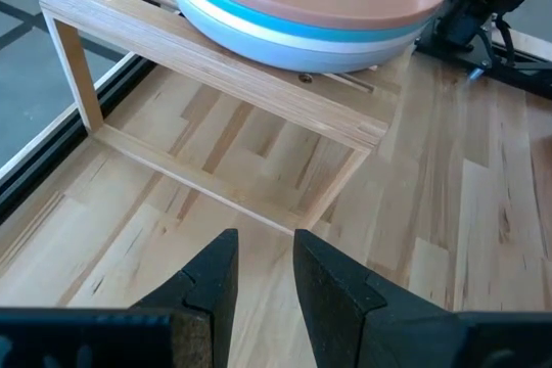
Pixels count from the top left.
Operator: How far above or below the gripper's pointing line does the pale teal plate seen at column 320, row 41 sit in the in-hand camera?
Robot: 6.8 centimeters up
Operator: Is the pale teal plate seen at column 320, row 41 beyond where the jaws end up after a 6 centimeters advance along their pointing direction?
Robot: Yes
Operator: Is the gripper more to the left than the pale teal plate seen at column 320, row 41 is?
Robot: Yes
